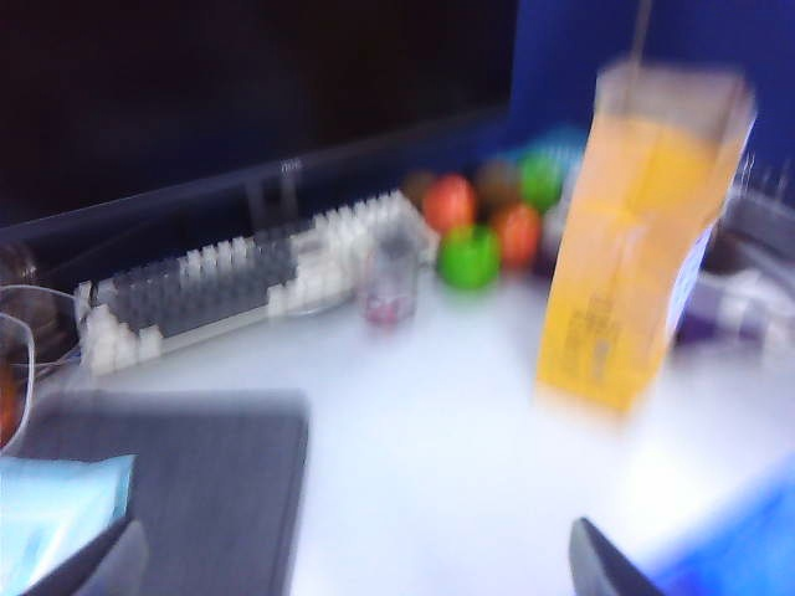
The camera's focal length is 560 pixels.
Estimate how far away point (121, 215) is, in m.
0.56
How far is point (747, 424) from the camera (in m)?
0.55
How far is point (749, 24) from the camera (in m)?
0.80
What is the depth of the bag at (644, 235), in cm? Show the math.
Physical size ~ 32.4 cm
Opposite edges: (604, 415), (682, 71)
Size in the image = sqrt((682 - 604)**2 + (415 - 71)**2) = 353 px
Depth = focal length * physical size / size in the image = 560 * 32.4 / 353 = 51.4 cm
